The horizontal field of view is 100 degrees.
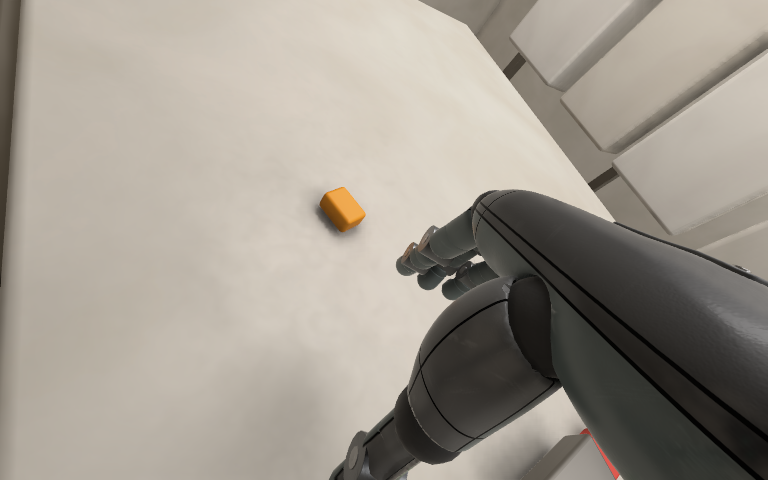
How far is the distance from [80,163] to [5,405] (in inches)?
7.91

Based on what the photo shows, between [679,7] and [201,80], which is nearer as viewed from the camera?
[201,80]

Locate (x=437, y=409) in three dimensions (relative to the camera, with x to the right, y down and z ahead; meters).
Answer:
(0.016, 0.050, 0.095)

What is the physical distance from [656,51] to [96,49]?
1.518 meters

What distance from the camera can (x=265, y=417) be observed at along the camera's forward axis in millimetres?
262

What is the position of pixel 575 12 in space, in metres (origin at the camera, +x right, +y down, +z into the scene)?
(0.763, -0.907, 1.284)

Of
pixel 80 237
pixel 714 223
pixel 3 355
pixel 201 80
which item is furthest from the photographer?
pixel 714 223

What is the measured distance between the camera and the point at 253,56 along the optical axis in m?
0.501

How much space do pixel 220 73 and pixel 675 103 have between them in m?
1.427

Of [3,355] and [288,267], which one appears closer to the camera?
[3,355]

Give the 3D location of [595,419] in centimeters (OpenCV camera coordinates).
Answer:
(4.0, 3.4, 6.1)

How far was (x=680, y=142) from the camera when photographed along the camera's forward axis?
42.22 inches

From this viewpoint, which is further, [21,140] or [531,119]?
[531,119]

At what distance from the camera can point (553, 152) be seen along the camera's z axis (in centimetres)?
98.1

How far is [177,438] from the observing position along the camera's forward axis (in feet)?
0.754

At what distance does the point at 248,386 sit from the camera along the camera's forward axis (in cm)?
26.8

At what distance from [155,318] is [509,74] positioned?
82.00 inches

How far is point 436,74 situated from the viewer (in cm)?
84.1

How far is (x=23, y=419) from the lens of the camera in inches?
7.86

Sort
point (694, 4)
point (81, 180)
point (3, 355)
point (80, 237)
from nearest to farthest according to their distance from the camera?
point (3, 355) → point (80, 237) → point (81, 180) → point (694, 4)

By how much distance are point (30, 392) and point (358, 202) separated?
0.342m

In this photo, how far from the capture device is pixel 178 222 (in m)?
0.310

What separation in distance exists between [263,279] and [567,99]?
1.478 meters
